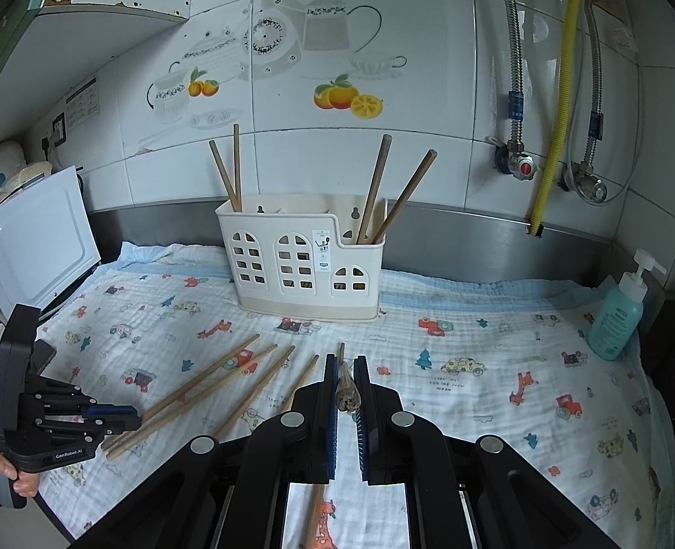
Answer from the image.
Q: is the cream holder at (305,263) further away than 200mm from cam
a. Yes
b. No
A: a.
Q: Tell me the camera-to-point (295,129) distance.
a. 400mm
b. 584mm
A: a.
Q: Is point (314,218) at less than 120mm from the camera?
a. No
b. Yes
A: a.
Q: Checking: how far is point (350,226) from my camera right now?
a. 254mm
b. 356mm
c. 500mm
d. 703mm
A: b.
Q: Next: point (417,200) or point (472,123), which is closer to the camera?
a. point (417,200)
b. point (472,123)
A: b.
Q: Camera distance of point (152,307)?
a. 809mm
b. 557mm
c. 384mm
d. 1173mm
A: c.
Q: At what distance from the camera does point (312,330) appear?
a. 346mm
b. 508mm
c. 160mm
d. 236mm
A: a.
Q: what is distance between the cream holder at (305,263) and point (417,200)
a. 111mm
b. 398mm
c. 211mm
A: c.
